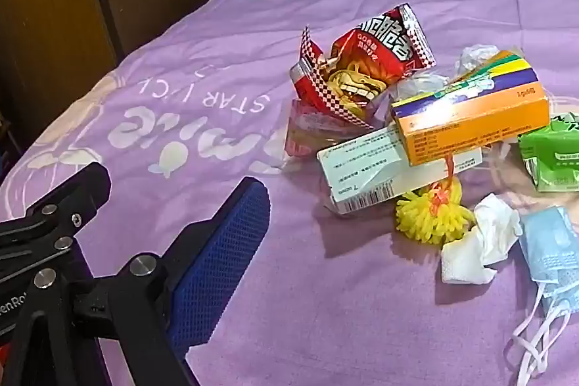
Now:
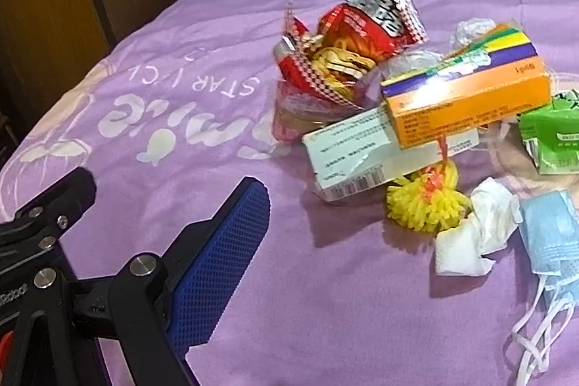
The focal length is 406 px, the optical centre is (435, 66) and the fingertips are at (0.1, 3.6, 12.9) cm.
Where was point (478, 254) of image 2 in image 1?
[481, 264]
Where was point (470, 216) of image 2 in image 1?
[473, 228]
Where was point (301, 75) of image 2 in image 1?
[318, 95]
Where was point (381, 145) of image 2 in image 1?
[392, 162]
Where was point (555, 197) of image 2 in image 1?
[553, 212]
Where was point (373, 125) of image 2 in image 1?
[384, 143]
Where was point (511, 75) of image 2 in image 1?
[513, 99]
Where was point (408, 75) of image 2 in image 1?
[417, 97]
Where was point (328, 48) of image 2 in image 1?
[342, 71]
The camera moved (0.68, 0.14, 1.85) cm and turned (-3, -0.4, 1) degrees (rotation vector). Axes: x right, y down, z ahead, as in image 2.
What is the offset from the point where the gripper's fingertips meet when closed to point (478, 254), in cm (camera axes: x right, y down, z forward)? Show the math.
Match in image 1: (481, 264)
Lens distortion: too large to triangulate
Estimated depth ≈ 21.0 cm
Right of the camera ≈ 2.5 cm
Down from the camera ≈ 10.6 cm
Offset = (right, down, depth) - fingertips = (2.5, 10.6, 21.0) - (0.1, 3.6, 12.9) = (2.4, 7.0, 8.1) cm
If I closed now, would that point be between the fingertips? no
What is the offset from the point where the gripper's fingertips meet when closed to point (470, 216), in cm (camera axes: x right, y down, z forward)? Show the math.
Match in image 1: (473, 228)
Lens distortion: too large to triangulate
Estimated depth ≈ 23.0 cm
Right of the camera ≈ 2.1 cm
Down from the camera ≈ 9.0 cm
Offset = (right, down, depth) - fingertips = (2.1, 9.0, 23.0) - (0.1, 3.6, 12.9) = (2.0, 5.4, 10.1) cm
If I closed now, would that point be between the fingertips? no
